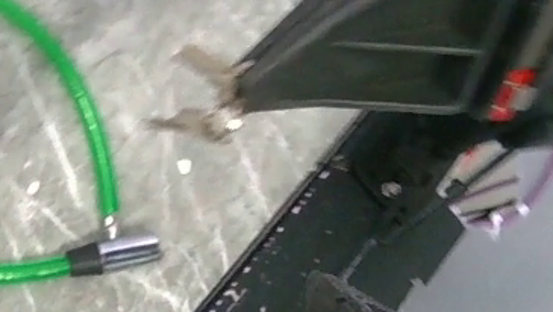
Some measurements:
[request] How far is the surface at <228, 11> from the surface at <512, 191>?
[reply] Around 29 centimetres
[request] How far is the surface at <421, 138> from the surface at <284, 255>?
[reply] Around 15 centimetres
[request] How far is the surface at <324, 209> from the surface at <303, 73>?
[reply] Around 29 centimetres
